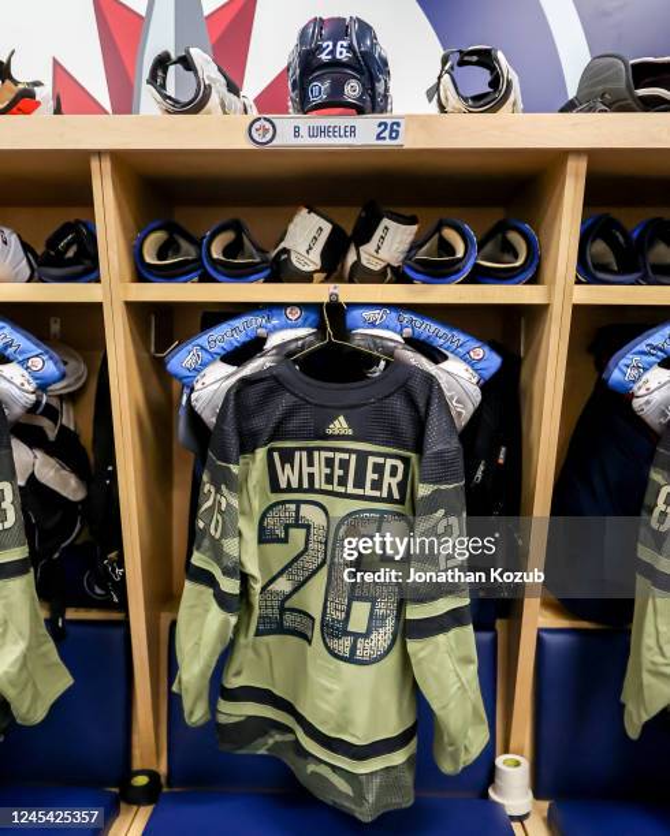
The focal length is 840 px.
Am I right that the black hockey helmet is wider than 0.09 meters?
1. No
2. Yes

2.

Please tell me how long the jersey sleeve near (443, 604) is.
1. 1.36 meters
2. 0.71 meters

2.

Guess how far the black garment near (600, 489) is from the lens.
1. 3.68 meters
2. 15.28 meters
3. 1.81 meters
4. 7.50 meters

3.

How long is it, the jersey nameplate near (326, 131)?
1. 0.05 meters
2. 0.29 meters
3. 0.10 meters
4. 0.17 meters

2.

